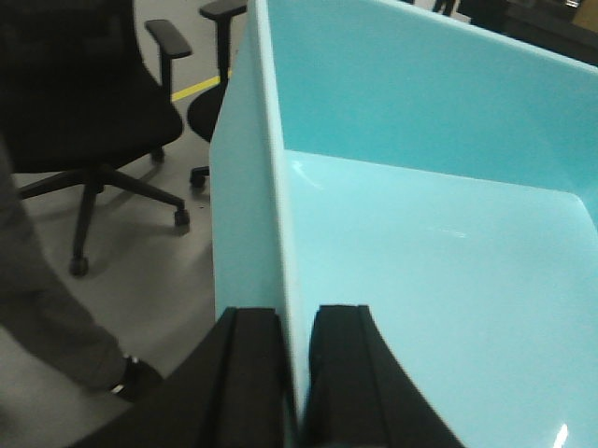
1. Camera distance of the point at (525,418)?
It's 24.3 cm away.
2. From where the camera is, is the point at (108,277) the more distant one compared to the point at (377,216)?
yes
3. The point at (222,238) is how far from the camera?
Maybe 20.3 cm.
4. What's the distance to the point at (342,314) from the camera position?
Close to 10.8 cm.
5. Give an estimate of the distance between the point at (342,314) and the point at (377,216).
Roughly 16.4 cm.
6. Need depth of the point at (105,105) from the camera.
Around 133.8 cm.
